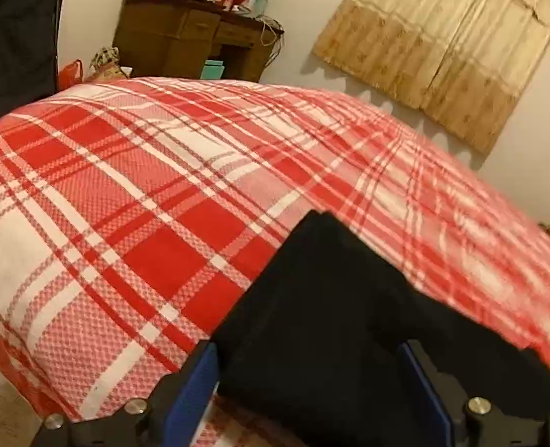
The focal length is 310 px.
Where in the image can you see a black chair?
(10, 42)

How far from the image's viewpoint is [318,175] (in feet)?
1.014

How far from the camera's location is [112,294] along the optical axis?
0.123 metres

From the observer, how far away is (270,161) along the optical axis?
0.276 meters

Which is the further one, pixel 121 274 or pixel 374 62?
pixel 374 62

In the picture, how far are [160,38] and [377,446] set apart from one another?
6.130 ft

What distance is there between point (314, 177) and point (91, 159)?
7.94 inches

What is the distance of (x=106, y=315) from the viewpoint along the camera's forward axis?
115 mm

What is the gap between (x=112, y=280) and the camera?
12.7 centimetres

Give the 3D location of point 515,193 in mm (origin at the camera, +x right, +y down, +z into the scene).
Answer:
(1839, -308, 1855)

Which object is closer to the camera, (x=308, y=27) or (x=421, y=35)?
(x=421, y=35)

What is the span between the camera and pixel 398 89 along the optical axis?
198.5 cm

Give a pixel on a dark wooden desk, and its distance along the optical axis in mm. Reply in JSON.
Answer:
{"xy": [196, 38], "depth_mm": 1500}

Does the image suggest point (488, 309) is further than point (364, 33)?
No

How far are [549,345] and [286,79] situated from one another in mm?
2503

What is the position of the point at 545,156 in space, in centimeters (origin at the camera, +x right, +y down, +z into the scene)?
(202.9, -61.0, 164.7)

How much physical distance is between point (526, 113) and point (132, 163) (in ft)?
8.390

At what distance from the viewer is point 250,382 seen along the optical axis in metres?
0.103

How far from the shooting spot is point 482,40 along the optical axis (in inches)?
61.69
